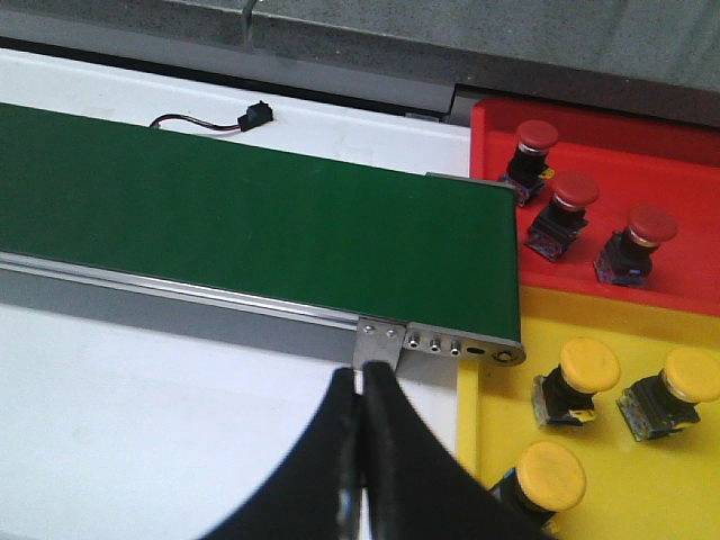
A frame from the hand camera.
depth of the spot at (147, 30)
Write numbers in words.
Answer: sixty centimetres
Where along the depth axis is the spot at (602, 338), counting from the camera? Write numbers in words.
Answer: forty-six centimetres
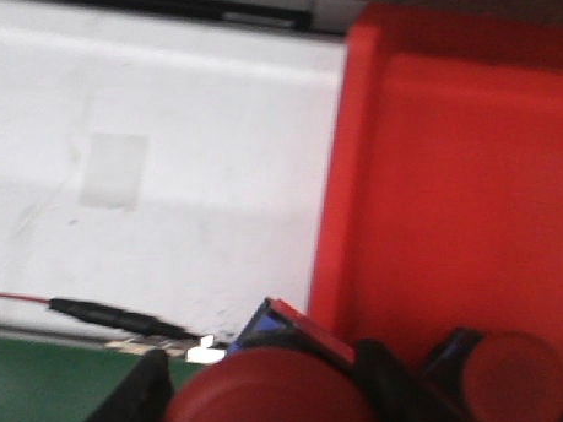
depth of the spot at (536, 9)
Write numbers in words.
Answer: twenty-seven centimetres
Where along the depth axis is the spot at (79, 324), counting from the camera? Write numbers in words.
Answer: thirty centimetres
